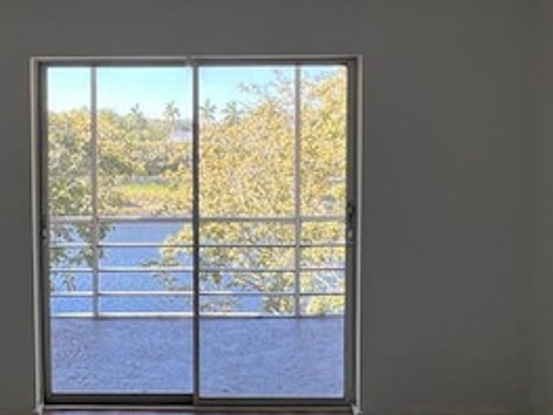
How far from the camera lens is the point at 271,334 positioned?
4535 millimetres

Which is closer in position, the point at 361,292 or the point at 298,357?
the point at 361,292

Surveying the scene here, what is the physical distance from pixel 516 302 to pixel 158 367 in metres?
2.09

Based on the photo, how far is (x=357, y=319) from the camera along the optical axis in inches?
141

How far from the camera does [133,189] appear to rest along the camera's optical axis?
3.81m

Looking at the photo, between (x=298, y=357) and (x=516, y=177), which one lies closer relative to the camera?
(x=516, y=177)

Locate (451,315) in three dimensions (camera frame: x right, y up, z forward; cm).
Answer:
(88, -55, 359)

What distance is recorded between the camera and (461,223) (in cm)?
354

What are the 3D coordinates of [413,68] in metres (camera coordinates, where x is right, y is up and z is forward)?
(0.69, 0.74, 3.42)

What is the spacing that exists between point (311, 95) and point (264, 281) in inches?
49.2

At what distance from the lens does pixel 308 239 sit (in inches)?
160

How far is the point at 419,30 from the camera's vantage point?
11.2 ft

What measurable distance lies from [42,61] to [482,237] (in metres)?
2.50

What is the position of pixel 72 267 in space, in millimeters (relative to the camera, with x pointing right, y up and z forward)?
(-1335, -383, 4054)

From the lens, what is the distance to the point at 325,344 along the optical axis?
4.41 metres

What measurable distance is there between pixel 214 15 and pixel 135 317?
2.44 meters

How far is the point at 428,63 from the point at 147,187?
1.72 metres

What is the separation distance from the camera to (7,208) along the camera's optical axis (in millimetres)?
3209

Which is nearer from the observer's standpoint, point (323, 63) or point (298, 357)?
point (323, 63)

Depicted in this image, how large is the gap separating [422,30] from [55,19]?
1.90 metres

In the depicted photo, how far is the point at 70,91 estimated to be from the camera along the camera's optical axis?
11.1 feet
